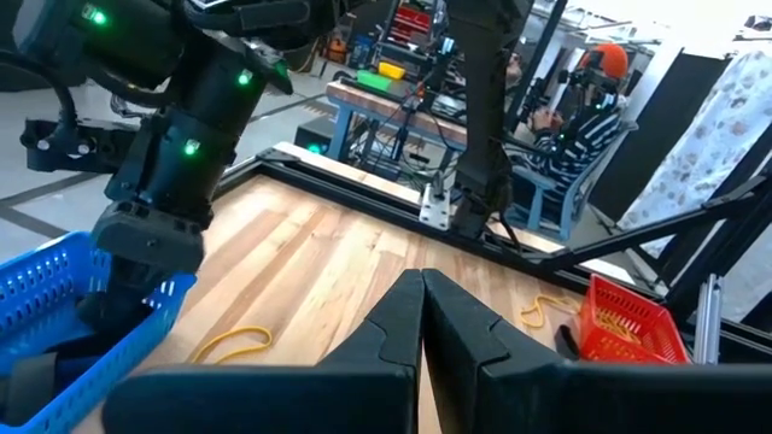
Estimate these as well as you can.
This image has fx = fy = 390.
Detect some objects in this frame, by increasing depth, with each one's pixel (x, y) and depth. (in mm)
1. blue plastic basket: [35, 287], 295 mm
2. wooden workbench: [308, 269], 477 mm
3. red plastic basket: [654, 338], 538 mm
4. yellow cord: [610, 322], 573 mm
5. wooden workbench: [334, 91], 1638 mm
6. yellow bin: [389, 70], 2276 mm
7. patterned white curtain: [737, 110], 2787 mm

